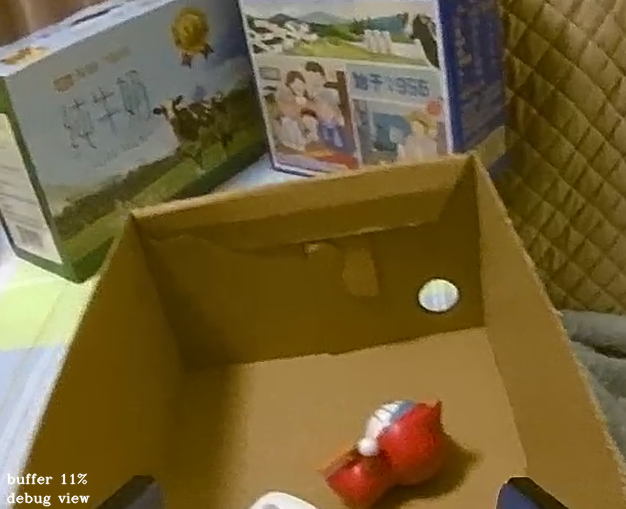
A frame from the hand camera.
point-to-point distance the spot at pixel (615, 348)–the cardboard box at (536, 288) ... 499 mm
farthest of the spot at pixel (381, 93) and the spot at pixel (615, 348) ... The spot at pixel (615, 348)
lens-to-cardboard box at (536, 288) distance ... 293 mm
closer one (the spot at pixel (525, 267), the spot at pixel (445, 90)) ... The spot at pixel (525, 267)
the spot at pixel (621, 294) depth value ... 754 mm
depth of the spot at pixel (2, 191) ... 627 mm
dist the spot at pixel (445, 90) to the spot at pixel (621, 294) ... 356 mm
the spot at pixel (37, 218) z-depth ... 601 mm
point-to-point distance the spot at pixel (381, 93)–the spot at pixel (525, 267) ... 323 mm
